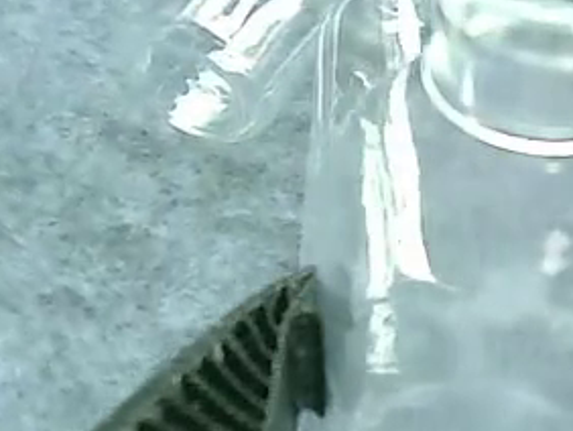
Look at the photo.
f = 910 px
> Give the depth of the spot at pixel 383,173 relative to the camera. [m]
0.113
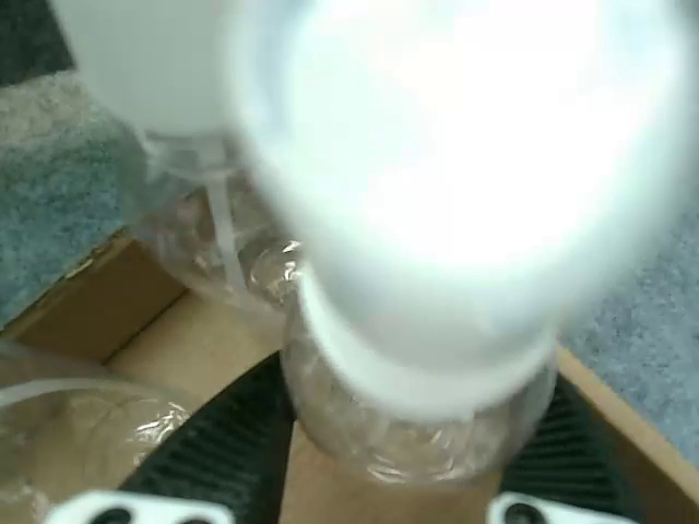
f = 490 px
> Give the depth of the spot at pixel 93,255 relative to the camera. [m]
0.129
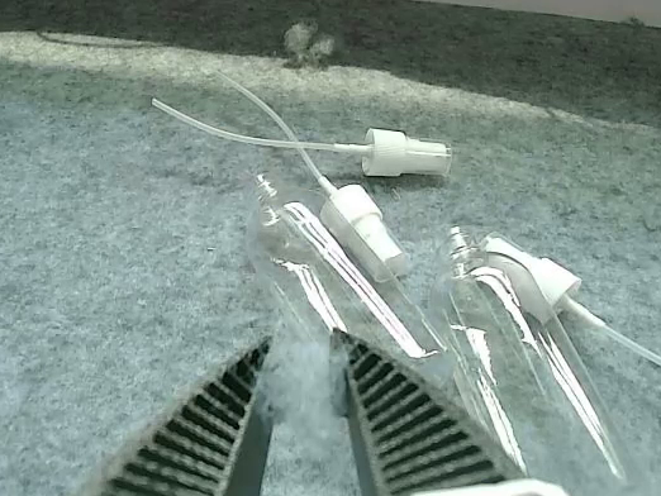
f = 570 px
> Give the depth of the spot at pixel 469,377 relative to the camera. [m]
0.217
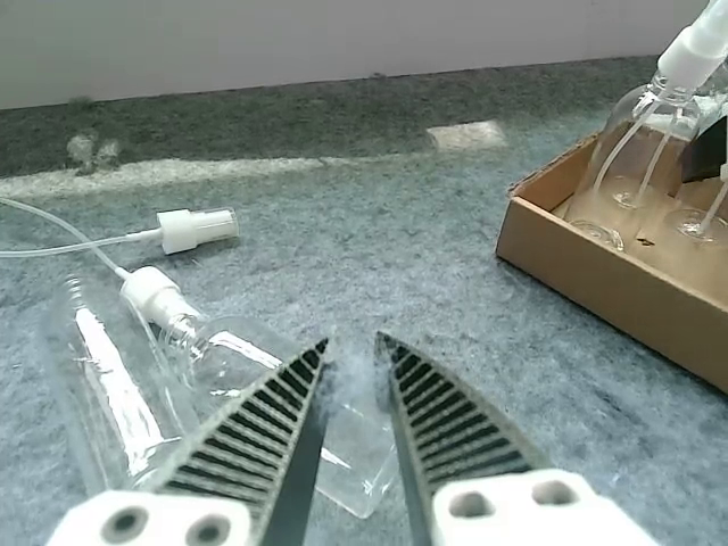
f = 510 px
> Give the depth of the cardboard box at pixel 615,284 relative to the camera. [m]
0.253
